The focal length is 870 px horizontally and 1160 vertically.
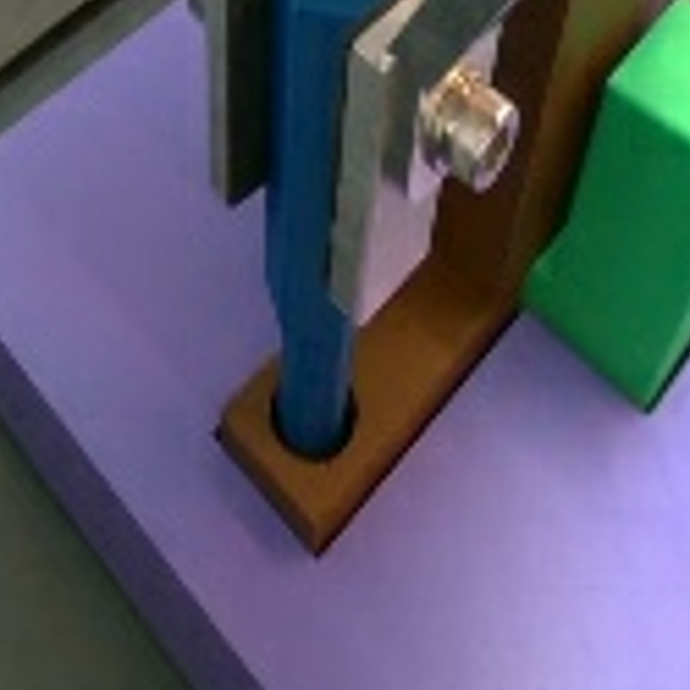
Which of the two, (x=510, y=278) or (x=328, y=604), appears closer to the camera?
(x=328, y=604)

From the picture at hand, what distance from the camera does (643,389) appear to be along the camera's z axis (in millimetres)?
203

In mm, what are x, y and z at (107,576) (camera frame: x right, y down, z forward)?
(-66, 48, 234)

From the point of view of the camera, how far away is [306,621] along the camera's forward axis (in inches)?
6.96

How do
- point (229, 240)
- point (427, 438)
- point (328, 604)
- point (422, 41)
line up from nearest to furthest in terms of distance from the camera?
point (422, 41)
point (328, 604)
point (427, 438)
point (229, 240)

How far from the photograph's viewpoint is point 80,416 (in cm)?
19.5

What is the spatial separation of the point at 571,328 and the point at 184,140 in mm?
110

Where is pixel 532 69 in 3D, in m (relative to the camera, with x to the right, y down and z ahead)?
(0.035, -0.039, 0.167)

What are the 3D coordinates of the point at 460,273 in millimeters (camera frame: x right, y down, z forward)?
(27, -13, 208)

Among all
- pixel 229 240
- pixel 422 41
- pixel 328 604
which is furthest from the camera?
pixel 229 240

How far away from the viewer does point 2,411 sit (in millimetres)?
244

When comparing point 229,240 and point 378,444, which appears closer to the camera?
point 378,444

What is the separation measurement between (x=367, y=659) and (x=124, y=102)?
140mm

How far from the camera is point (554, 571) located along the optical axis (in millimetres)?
187

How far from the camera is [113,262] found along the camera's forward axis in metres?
0.218

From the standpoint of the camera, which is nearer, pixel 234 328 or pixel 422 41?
pixel 422 41

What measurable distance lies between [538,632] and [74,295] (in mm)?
124

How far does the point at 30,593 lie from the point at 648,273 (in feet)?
0.551

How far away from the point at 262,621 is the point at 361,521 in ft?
0.091

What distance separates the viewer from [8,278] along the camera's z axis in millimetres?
213

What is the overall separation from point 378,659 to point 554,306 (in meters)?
0.079

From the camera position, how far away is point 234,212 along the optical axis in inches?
8.98

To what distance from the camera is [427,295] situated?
8.12 inches
